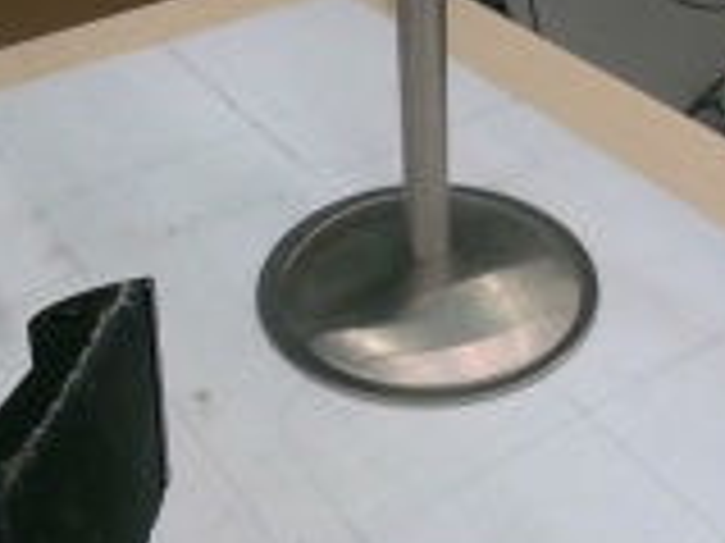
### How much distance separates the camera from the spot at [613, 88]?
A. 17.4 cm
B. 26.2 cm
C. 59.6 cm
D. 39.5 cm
C

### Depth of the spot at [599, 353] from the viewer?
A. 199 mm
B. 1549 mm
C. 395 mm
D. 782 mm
C

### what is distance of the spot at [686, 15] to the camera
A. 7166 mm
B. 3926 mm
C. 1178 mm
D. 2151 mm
D

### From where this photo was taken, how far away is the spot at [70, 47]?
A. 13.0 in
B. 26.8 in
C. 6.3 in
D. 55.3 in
B

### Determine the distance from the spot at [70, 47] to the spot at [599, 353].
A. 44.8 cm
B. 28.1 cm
A

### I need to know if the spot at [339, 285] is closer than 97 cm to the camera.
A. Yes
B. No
A

